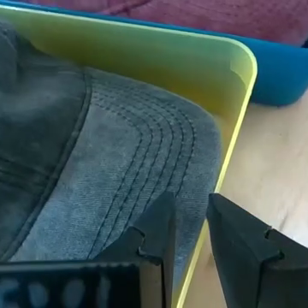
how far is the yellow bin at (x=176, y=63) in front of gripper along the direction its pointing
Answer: 0.067 m.
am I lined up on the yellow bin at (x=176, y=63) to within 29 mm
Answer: No.
